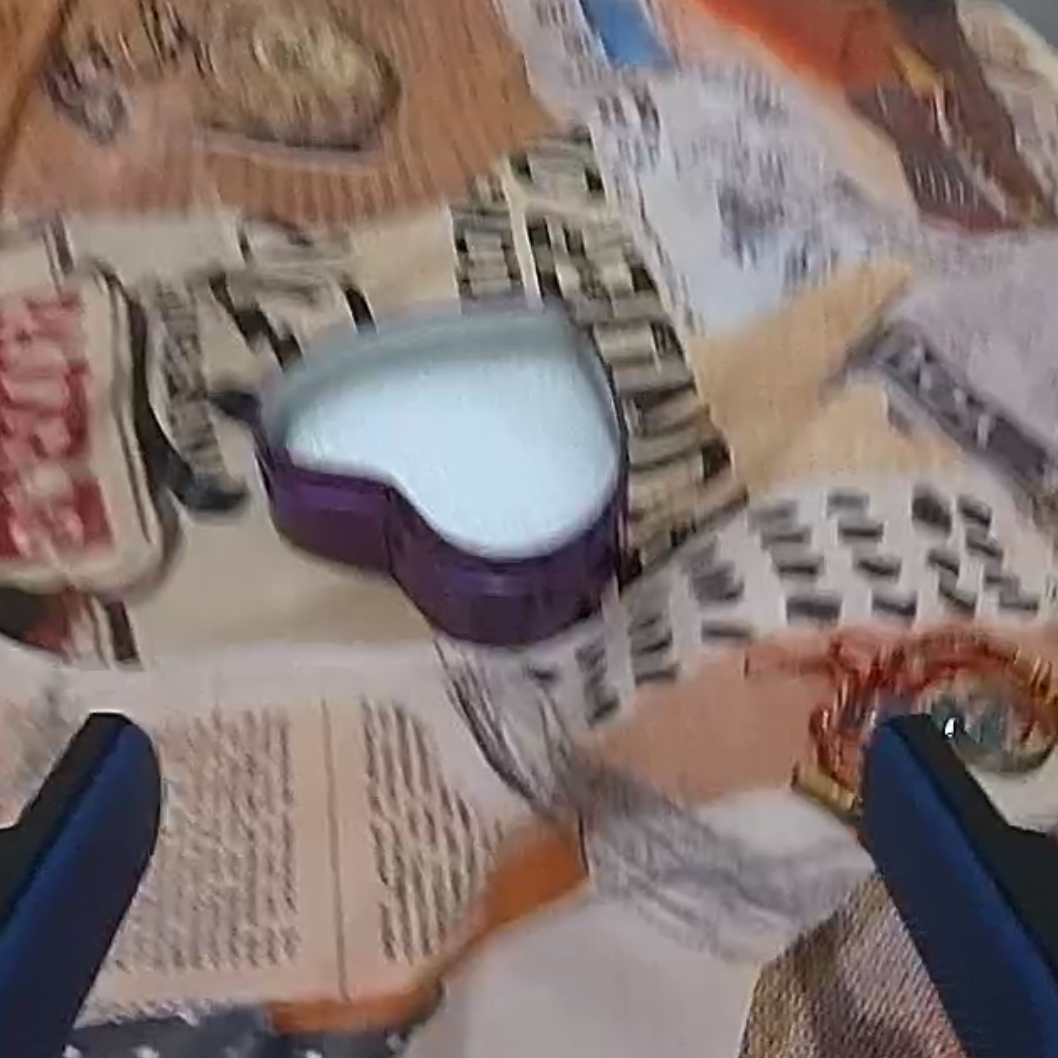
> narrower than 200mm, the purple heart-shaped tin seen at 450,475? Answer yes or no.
Yes
